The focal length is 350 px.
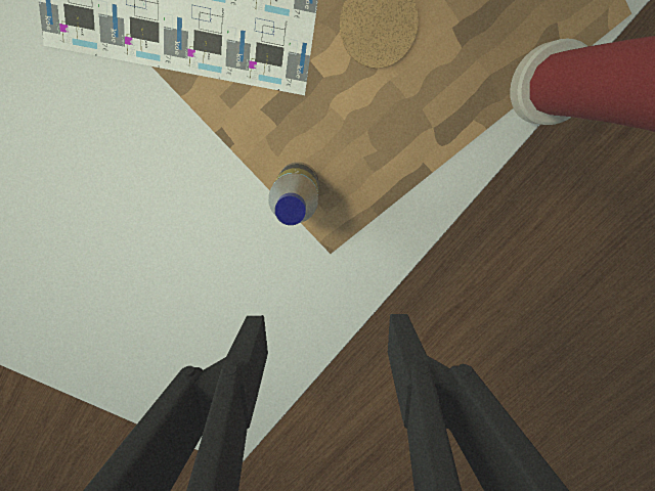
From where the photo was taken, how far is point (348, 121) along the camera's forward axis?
428mm

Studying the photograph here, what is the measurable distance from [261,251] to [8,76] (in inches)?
14.02

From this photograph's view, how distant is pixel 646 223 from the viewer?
1413mm

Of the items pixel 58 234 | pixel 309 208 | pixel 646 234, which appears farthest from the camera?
pixel 646 234

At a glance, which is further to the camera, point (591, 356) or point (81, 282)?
point (591, 356)

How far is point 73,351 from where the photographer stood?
1.827ft

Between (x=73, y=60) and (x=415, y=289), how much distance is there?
4.477 ft

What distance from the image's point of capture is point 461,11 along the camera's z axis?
0.386 m

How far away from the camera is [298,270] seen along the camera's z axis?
50.8cm

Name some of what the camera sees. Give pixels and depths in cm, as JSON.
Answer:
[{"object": "coaster", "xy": [378, 30], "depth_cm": 38.8}, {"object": "bottle", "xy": [295, 193], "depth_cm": 34.3}]

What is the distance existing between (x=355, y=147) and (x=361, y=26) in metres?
0.132

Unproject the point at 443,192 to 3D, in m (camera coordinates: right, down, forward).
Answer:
(0.155, -0.071, 0.466)

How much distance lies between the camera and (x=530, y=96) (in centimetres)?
40.0

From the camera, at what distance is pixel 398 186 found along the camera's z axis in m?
0.461

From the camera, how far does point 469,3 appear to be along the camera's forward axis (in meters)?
0.383

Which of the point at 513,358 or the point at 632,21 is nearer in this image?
the point at 632,21

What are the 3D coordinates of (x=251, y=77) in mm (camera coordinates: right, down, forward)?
(-89, -197, 408)

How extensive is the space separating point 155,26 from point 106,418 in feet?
6.635
